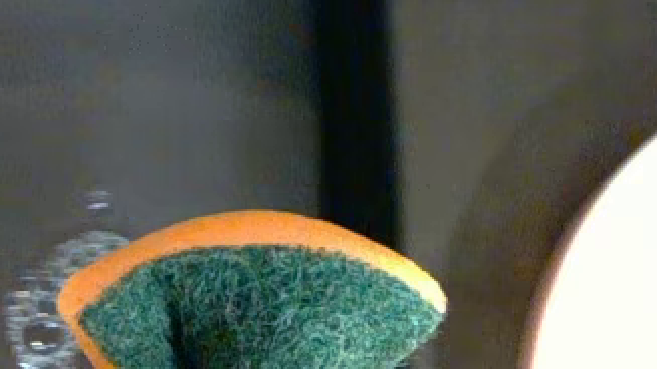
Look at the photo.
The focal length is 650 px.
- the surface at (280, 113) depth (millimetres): 180
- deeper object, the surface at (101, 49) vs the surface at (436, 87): surface at (436, 87)
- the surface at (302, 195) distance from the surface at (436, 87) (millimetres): 52
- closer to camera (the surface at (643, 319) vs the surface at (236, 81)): surface at (236, 81)
